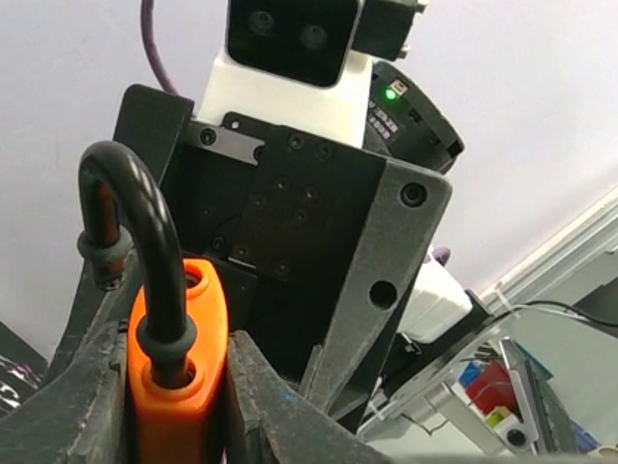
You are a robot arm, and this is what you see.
Query: What's the distance from my viewpoint to pixel 165,402? In m, please. Number only.
Result: 0.111
Query: Tell me which of pixel 528,308 and pixel 3,248 is more distant from the lens.
Result: pixel 528,308
Query: Is pixel 261,336 further back in the scene than pixel 530,128? True or false?
Result: False
Query: What depth does the camera see pixel 164,108 at? In m, please. Number only.
Result: 0.203
Query: Pixel 233,324: more than 0.1m from the lens or not? True or false?
Result: True
